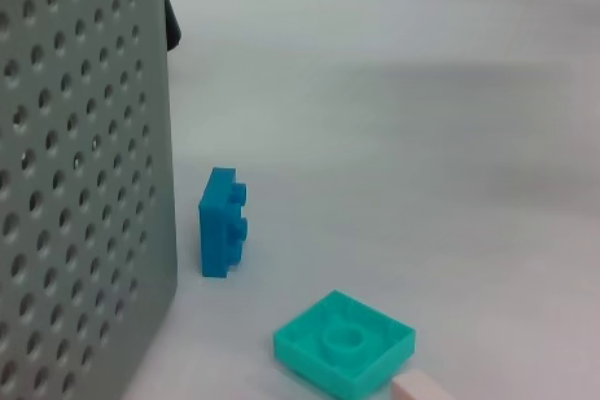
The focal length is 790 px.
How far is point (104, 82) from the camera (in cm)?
20.3
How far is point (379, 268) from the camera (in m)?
0.302
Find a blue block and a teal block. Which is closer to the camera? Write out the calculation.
Blue block: pixel (223, 224), depth ~ 29.2 cm
Teal block: pixel (344, 343), depth ~ 24.5 cm
Depths: 24.5 < 29.2
Closer to the camera: teal block
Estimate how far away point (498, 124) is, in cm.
41.2
